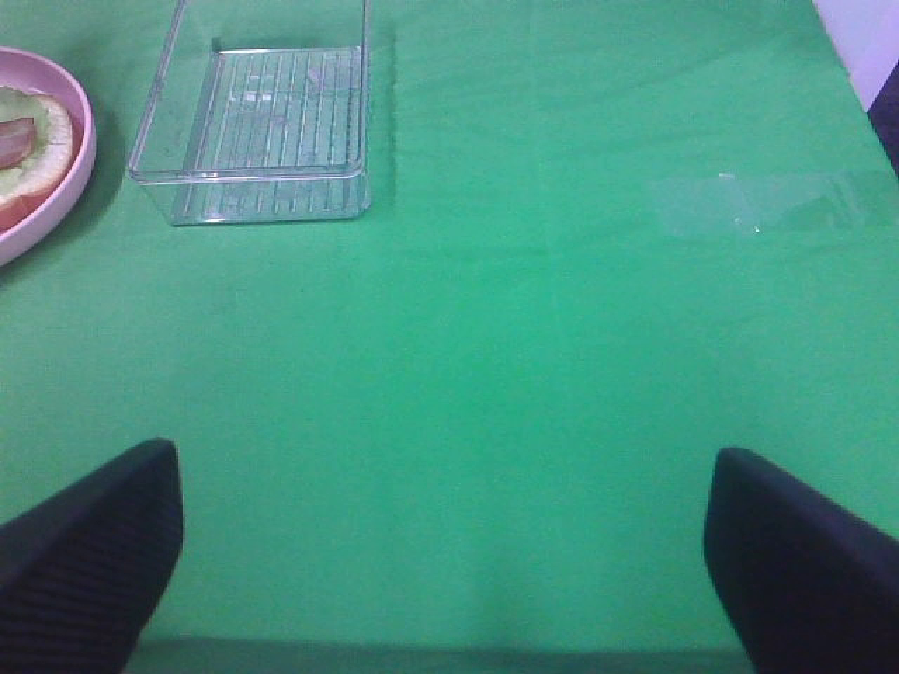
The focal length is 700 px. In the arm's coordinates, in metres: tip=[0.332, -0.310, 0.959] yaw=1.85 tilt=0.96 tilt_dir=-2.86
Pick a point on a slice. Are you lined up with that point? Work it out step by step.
Slice: at (30, 181)
Going straight down, the gripper lands at: (435, 673)
Gap right in the picture ≈ -0.243 m
Gap up in the picture ≈ 0.262 m
Picture right, in the arm's axes = (cos(yaw), sin(yaw)) = (cos(1.85), sin(1.85)) = (-0.276, 0.961)
Picture up, in the arm's axes = (-sin(yaw), cos(yaw)) = (-0.961, -0.276)
Move = gap right × picture right + gap up × picture up = -0.243 × (-0.276, 0.961) + 0.262 × (-0.961, -0.276) = (-0.185, -0.306) m
Goal = tip + move = (0.332, -0.310) + (-0.185, -0.306) = (0.147, -0.616) m
Length of the move = √((-0.185)² + (-0.306)²) = 0.358 m
Lined up (within 0.02 m)? 0.358 ≥ 0.02, so no
